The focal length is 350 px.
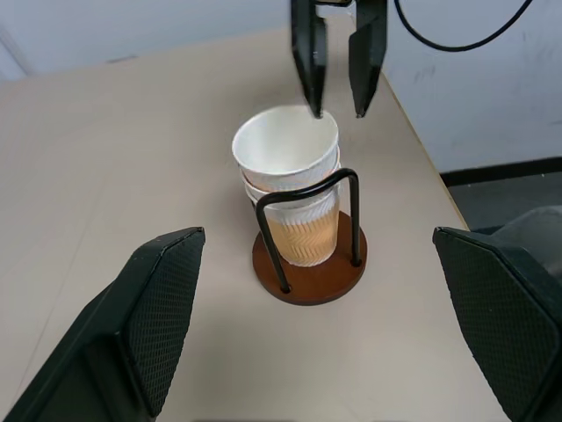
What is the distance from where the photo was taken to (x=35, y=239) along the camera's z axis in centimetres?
40.2

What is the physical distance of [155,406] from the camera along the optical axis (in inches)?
2.70

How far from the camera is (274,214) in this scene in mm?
249

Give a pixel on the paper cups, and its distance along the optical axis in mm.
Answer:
[286, 148], 264 mm

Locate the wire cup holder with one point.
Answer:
(307,279)

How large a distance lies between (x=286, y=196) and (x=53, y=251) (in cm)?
31.4

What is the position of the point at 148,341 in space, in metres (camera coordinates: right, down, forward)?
(-0.025, 0.025, 0.066)

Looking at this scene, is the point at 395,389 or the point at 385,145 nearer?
the point at 395,389

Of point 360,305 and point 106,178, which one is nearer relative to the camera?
point 360,305

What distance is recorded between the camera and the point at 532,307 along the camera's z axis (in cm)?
6.2

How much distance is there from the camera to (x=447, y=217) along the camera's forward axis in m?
0.322

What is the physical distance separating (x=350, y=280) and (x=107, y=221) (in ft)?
0.942

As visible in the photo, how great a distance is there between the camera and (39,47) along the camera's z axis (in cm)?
81.6

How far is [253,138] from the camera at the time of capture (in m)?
0.256

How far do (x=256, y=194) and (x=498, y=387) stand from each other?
18.7 centimetres

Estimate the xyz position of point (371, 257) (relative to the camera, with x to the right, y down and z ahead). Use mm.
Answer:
(80, 40, 307)

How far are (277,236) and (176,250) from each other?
0.196 meters

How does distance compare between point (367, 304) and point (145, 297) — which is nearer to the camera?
point (145, 297)

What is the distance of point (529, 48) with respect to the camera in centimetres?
85.6
